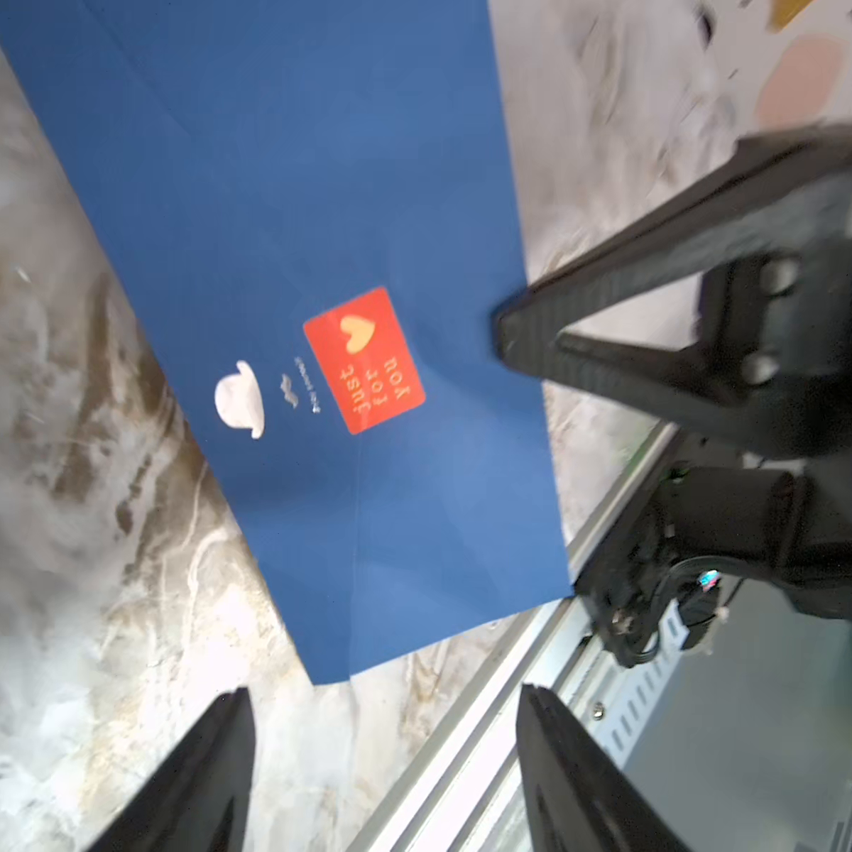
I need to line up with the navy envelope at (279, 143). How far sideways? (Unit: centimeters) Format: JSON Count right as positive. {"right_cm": -2.6}
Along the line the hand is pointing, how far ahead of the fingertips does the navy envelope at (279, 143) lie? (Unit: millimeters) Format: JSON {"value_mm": 72}
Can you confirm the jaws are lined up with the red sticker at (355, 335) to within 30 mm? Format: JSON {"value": false}
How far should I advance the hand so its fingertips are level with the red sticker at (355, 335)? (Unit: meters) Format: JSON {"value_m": 0.071}
